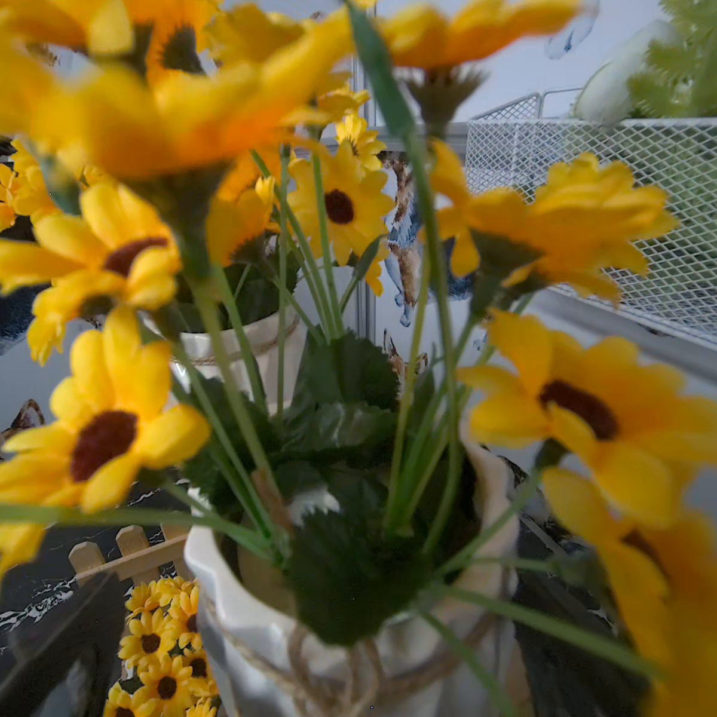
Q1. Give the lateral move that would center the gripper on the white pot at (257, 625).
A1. 0.5 in to the left

